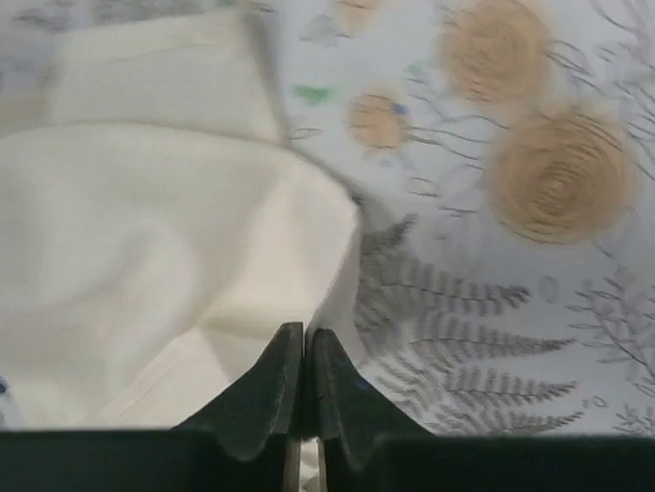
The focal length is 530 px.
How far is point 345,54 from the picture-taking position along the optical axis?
0.547ft

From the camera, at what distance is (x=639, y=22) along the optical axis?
0.14 metres

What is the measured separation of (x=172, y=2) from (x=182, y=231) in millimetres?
78

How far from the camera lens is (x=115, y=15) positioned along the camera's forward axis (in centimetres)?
19.1

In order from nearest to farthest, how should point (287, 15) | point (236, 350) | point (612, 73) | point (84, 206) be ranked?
1. point (612, 73)
2. point (287, 15)
3. point (84, 206)
4. point (236, 350)

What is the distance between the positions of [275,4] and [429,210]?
0.08 meters

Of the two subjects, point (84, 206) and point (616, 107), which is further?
point (84, 206)

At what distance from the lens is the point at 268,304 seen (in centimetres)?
20.7

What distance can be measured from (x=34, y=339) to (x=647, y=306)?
21.8 centimetres

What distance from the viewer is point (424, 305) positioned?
0.629 feet

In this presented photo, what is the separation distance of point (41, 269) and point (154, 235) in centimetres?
4.5

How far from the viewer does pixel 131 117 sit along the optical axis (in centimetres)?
18.4

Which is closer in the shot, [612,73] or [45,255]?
[612,73]

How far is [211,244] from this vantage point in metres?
0.20

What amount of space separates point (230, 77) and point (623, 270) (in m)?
0.14

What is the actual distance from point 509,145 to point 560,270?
43 mm

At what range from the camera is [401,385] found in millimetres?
210

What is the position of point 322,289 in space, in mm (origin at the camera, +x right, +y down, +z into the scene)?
(-2, 16, 199)

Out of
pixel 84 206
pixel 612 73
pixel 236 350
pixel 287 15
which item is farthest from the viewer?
pixel 236 350

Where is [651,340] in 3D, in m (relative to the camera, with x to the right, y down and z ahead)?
(0.102, 0.030, 0.166)

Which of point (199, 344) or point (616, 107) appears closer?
point (616, 107)

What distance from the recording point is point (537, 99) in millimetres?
152

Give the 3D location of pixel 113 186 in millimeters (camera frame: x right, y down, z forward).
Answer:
(-77, -21, 189)
